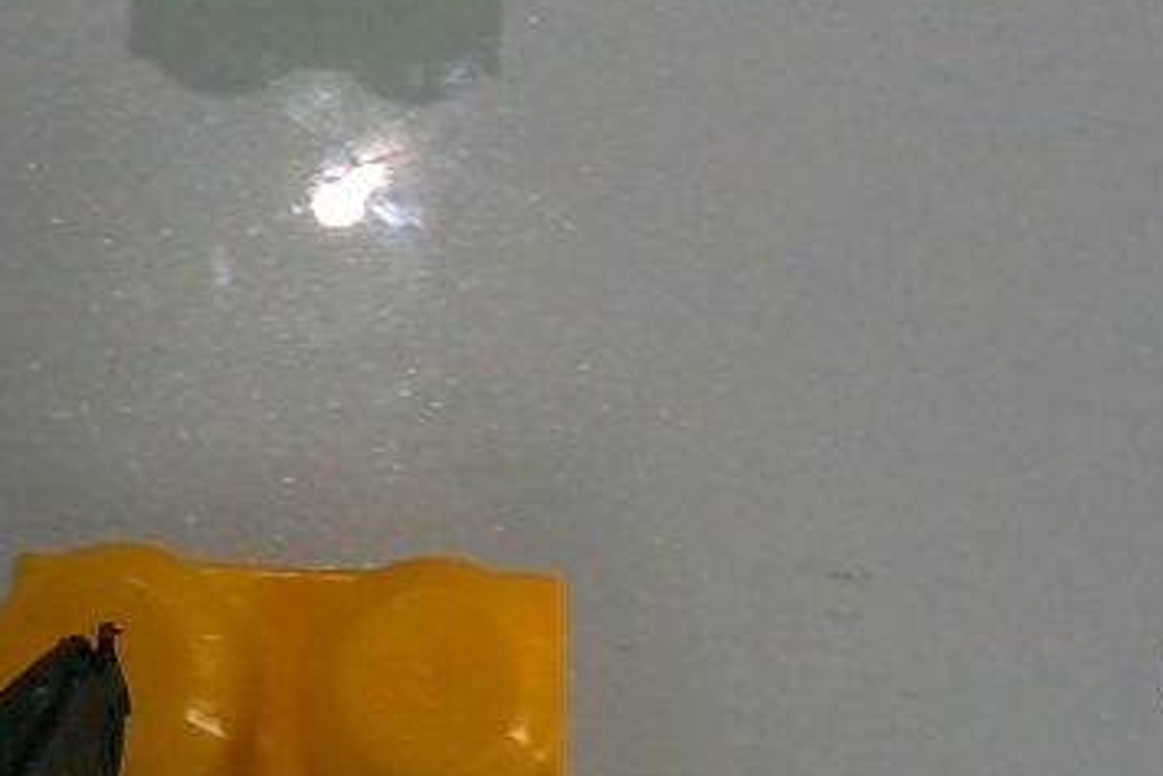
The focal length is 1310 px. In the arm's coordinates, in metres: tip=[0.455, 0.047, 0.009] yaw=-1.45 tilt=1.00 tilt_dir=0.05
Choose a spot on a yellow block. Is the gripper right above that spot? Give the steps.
Yellow block: at (286, 702)
Spot straight below the gripper: (544, 700)
Offset right in the image ≈ -0.025 m
Offset up in the image ≈ 0.001 m
Image right, in the arm's axes = (cos(yaw), sin(yaw)) = (cos(-1.45), sin(-1.45)) = (0.121, -0.993)
Image up, in the arm's axes = (-sin(yaw), cos(yaw)) = (0.993, 0.121)
Move = offset right * image right + offset up * image up = -0.025 * (0.121, -0.993) + 0.001 * (0.993, 0.121) = (-0.002, 0.025) m
Goal = tip + move = (0.455, 0.047) + (-0.002, 0.025) = (0.453, 0.072) m
Distance to move = sqrt((-0.002)^2 + 0.025^2) = 0.025 m
Lined up (within 0.02 m)? 0.025 >= 0.02, so no
